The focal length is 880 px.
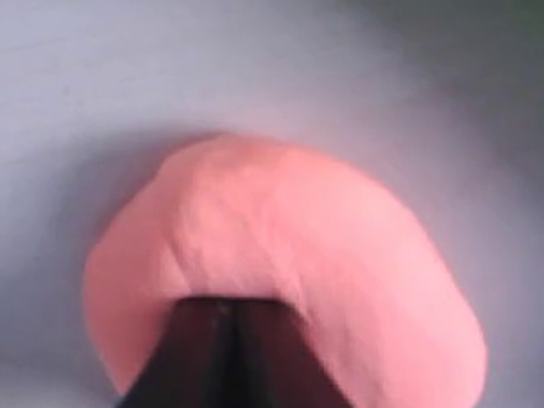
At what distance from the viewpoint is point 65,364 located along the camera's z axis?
0.458 ft

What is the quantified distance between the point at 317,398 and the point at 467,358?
0.039m

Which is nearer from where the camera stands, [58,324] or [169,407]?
[169,407]

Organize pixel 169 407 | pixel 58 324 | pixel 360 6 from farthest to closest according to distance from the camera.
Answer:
1. pixel 58 324
2. pixel 360 6
3. pixel 169 407

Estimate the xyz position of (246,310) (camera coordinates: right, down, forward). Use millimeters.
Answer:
(-3, 13, 110)

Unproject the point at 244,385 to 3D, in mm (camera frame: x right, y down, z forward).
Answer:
(-3, 19, 97)

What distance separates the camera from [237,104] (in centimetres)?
11.8

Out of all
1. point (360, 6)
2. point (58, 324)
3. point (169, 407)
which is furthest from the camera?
point (58, 324)

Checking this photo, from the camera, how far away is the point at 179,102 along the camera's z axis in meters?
0.118

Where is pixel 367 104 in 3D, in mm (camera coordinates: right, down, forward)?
(13, -13, 118)

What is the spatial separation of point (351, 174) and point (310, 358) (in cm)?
2.9

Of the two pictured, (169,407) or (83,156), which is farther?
(83,156)

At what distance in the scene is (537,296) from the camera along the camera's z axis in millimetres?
132

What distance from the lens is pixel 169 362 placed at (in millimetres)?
96

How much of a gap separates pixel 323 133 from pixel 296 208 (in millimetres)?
13

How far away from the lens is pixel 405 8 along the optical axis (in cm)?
11.2

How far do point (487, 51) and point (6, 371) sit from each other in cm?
8.7

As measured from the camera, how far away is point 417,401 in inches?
4.78

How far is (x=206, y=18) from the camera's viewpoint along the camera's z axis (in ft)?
0.369

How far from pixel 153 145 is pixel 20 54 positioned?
2.2 centimetres

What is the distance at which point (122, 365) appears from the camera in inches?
4.92

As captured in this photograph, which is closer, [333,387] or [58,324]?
[333,387]

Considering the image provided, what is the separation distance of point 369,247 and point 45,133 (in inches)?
1.84
